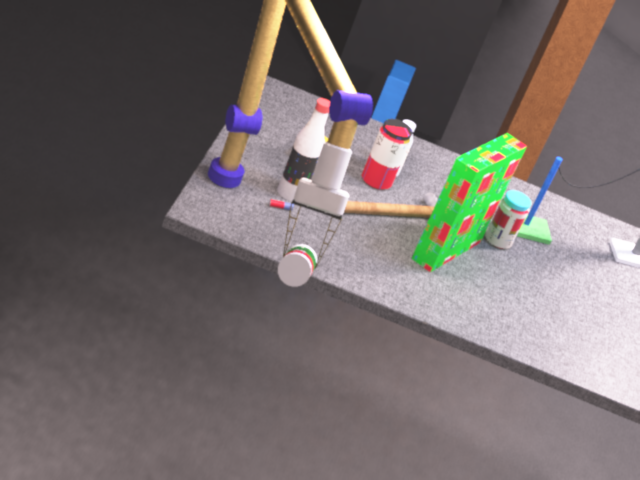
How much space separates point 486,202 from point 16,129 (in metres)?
1.927

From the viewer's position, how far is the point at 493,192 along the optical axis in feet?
9.359

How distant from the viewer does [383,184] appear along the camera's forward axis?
118.90 inches

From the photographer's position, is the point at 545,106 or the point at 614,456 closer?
the point at 614,456

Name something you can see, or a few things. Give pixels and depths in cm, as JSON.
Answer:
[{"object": "bottle", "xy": [297, 265], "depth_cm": 236.5}, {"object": "jar", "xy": [508, 219], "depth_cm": 294.9}]

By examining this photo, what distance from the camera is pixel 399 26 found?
16.038ft

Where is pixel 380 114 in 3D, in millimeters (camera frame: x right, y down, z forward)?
(206, -428, 4660)

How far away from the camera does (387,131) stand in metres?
2.957

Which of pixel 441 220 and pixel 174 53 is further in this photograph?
pixel 174 53

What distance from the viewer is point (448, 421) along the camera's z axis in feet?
12.441

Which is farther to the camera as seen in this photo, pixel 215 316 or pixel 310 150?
pixel 215 316

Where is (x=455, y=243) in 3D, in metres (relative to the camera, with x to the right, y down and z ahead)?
(0.283, 0.007, 2.853)

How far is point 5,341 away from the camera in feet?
11.428

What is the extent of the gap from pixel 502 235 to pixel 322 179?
2.286 feet

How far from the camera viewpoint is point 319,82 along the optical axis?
514.6 cm

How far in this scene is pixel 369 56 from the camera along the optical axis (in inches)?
195.81

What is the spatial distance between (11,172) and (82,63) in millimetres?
760

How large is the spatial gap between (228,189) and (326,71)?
0.483m
